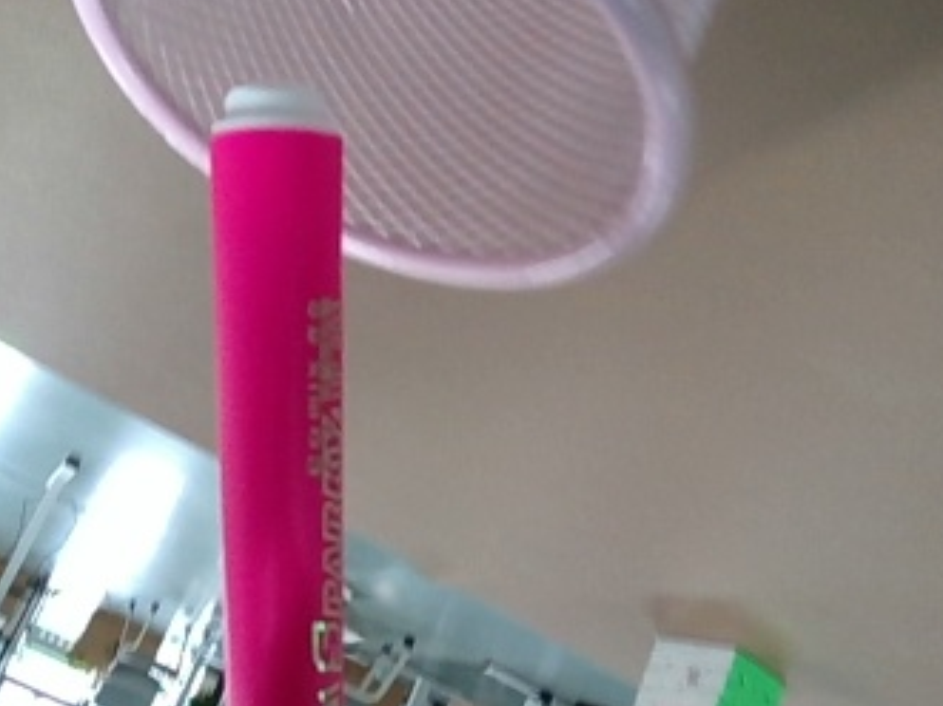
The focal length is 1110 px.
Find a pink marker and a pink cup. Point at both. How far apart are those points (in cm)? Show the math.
Pink marker: pixel (283, 516), depth ≈ 12.4 cm
Pink cup: pixel (576, 229), depth ≈ 17.5 cm
Gap in the image plane ≈ 6.2 cm
Depth gap = 17.5 - 12.4 = 5.1 cm
Total distance = √(gap in the image plane² + depth gap²) = √(6.2² + 5.1²) = 8.0 cm
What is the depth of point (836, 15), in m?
0.228
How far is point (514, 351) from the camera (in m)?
0.435
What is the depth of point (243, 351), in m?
0.121
